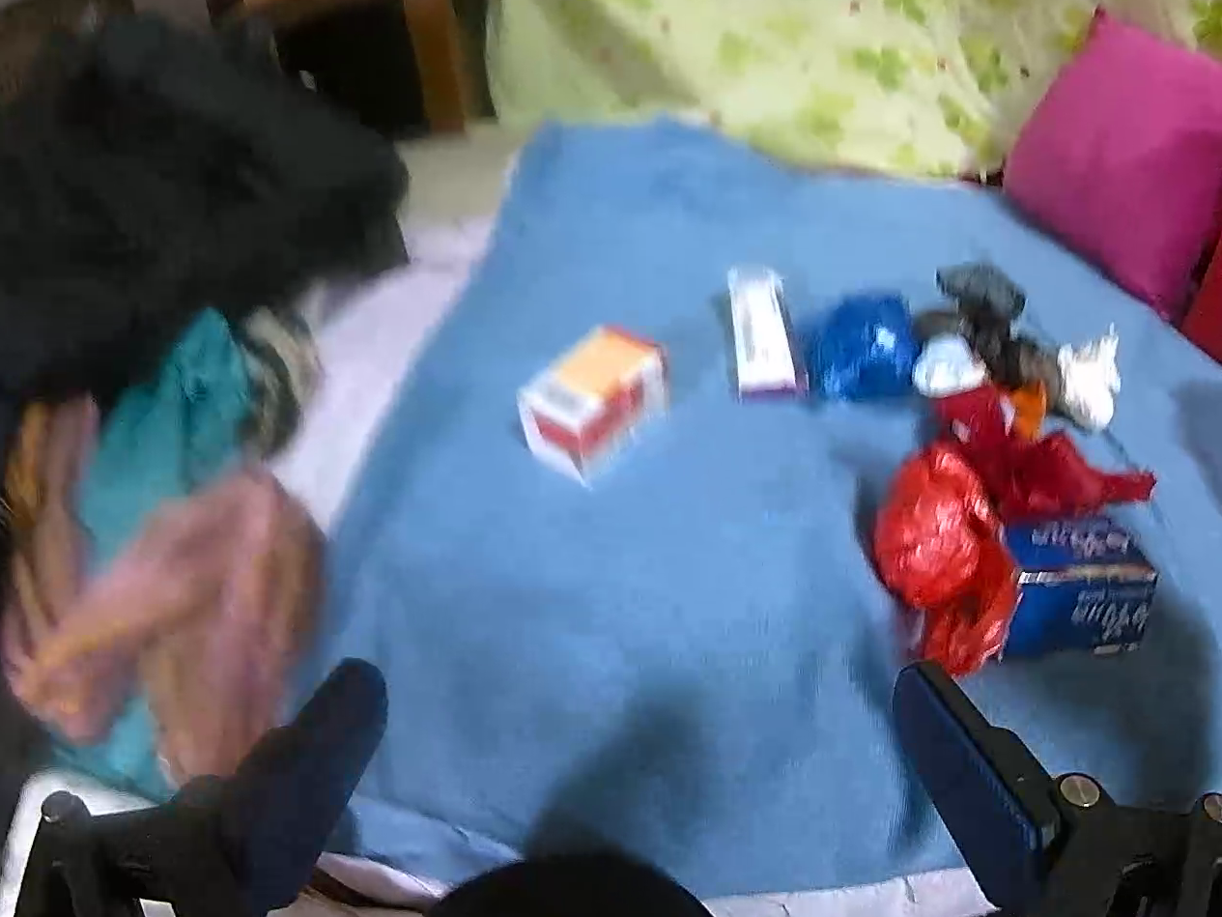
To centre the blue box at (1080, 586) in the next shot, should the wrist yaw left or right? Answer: Right.
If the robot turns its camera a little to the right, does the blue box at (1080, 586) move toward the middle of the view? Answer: Yes.
